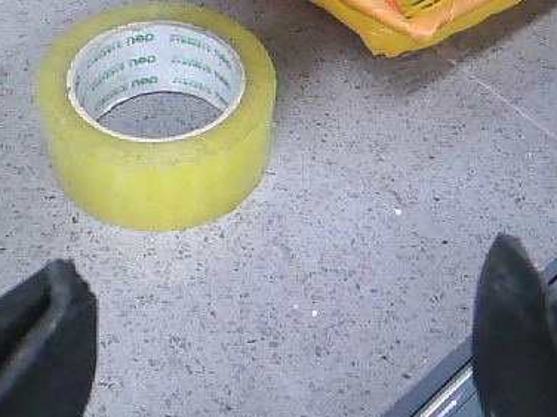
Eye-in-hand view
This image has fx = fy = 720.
So is the spot at pixel (134, 61) further from the camera than 0.26 m, would you say? Reply YES or NO.
Answer: YES.
So is the spot at pixel (134, 119) further from the camera than 0.2 m, would you say? Reply YES or NO.
Answer: YES.
So is the spot at pixel (365, 204) further from the camera than 0.82 m, would you say? Reply YES or NO.
Answer: NO.
